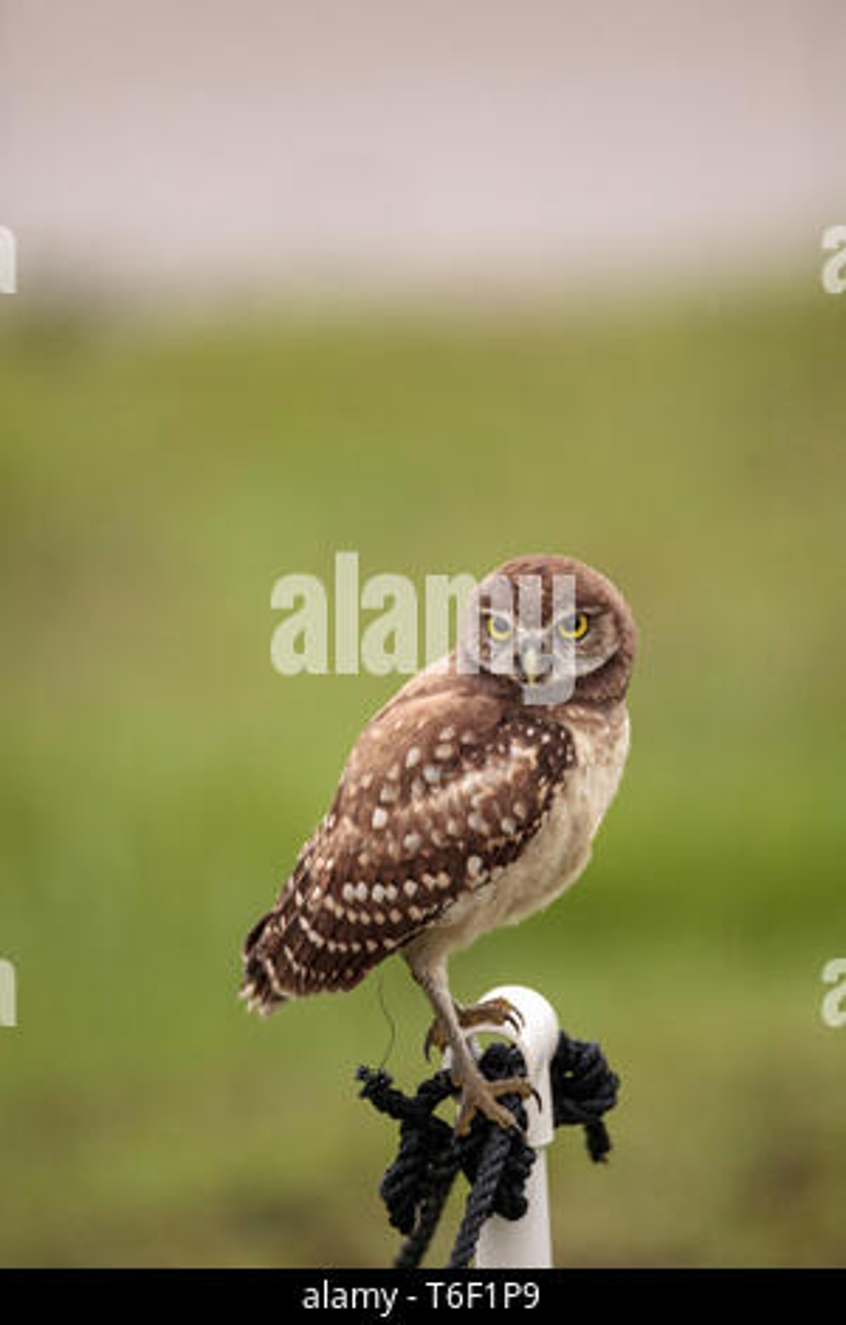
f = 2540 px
Could you tell me the width of the burrowing owl? In centimetres, please. Leave out the unit. -> 10
Please, the length of the burrowing owl? In centimetres, please. Leave out the unit. -> 21
